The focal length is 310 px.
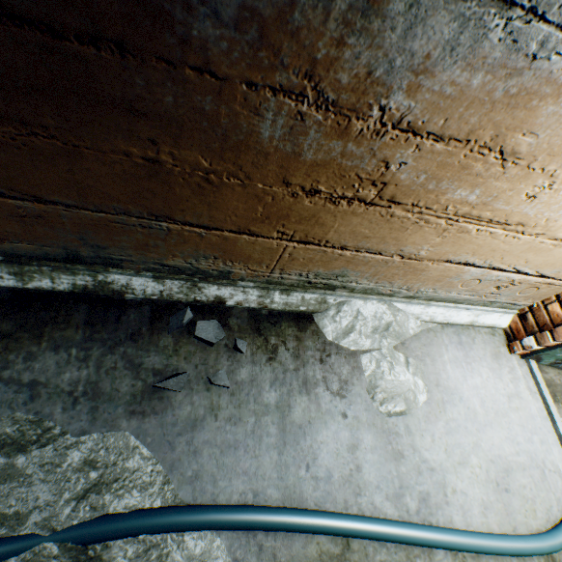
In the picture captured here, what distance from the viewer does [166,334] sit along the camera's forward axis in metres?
1.71

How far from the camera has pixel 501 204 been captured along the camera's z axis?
1.37 m

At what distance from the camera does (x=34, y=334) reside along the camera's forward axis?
1.51 meters

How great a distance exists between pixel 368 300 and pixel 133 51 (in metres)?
1.78

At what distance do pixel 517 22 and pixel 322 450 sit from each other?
71.9 inches

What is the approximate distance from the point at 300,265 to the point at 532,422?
6.78 feet

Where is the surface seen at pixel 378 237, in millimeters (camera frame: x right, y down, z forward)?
(471, -211, 1523)

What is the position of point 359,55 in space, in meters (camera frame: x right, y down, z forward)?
(0.20, -0.58, 0.83)

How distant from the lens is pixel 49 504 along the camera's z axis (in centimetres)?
118

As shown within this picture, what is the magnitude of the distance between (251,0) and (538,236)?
167 centimetres

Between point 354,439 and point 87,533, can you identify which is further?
point 354,439

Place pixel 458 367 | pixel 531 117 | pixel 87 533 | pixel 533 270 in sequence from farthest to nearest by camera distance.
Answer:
pixel 458 367, pixel 533 270, pixel 87 533, pixel 531 117

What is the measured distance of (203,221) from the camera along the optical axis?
1.35 m

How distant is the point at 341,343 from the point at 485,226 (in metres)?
1.03

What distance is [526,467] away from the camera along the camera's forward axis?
2.01 metres

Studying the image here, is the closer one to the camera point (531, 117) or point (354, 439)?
point (531, 117)

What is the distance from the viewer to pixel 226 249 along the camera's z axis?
154 cm

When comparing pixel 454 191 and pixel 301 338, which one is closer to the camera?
pixel 454 191

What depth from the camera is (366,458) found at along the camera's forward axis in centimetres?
172

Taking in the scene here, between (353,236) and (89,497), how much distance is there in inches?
63.7

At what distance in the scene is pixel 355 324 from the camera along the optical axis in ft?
6.76

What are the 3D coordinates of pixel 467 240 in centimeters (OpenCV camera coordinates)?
(95, -20, 160)

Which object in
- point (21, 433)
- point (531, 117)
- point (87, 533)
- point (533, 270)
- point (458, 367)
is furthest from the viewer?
point (458, 367)
